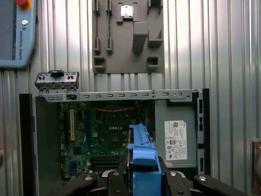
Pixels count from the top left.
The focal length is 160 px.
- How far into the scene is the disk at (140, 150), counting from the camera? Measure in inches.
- 5.1 inches
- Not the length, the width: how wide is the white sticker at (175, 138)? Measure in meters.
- 0.043 meters
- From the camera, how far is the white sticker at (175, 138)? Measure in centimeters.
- 31.7 centimeters
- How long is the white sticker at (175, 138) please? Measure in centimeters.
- 7.7 centimeters
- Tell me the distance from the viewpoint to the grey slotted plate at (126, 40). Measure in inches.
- 18.3 inches
